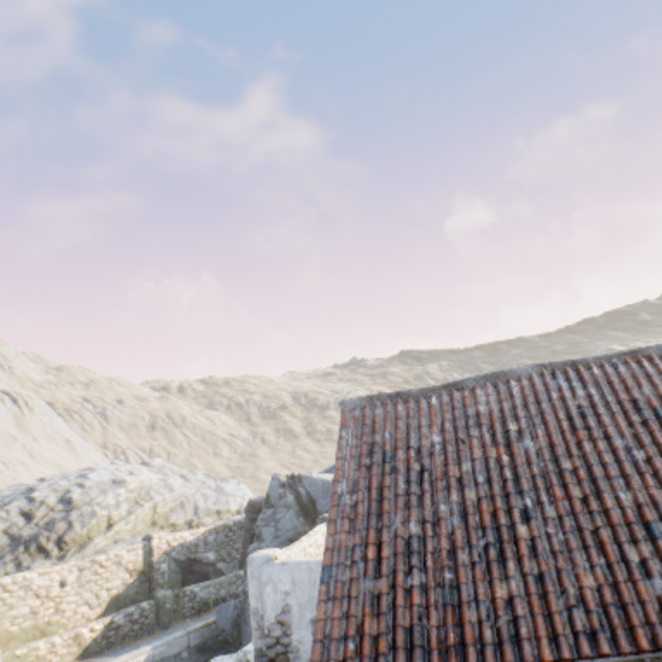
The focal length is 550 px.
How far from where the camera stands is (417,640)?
20.4 ft

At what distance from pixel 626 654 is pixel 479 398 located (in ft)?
13.0

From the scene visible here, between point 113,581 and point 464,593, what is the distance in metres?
20.2

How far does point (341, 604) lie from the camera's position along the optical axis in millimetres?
6880

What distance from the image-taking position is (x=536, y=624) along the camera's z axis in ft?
19.4

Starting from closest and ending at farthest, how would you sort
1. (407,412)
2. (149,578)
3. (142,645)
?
(407,412) < (142,645) < (149,578)

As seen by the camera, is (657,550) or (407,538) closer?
(657,550)

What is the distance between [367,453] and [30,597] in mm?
17610

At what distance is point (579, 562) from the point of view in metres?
6.25

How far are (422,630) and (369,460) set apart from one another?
2.64m

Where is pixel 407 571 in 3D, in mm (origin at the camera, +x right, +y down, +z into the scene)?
(975, 2870, 6943)

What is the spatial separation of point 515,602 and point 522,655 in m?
0.52

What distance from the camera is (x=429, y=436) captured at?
8590mm

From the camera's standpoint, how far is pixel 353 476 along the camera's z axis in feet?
27.6

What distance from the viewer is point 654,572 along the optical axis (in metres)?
5.88

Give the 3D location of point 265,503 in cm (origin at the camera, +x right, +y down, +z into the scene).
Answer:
(-263, 739, 2531)

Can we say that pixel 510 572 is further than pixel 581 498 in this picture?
No

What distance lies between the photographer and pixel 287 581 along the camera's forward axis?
13471 millimetres

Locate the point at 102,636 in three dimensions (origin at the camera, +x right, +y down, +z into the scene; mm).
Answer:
(-7781, 10595, 21498)

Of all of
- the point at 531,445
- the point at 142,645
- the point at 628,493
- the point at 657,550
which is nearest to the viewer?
the point at 657,550

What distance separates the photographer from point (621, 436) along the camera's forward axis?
7.39 metres

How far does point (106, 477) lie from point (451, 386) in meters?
29.7

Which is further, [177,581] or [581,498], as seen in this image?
[177,581]
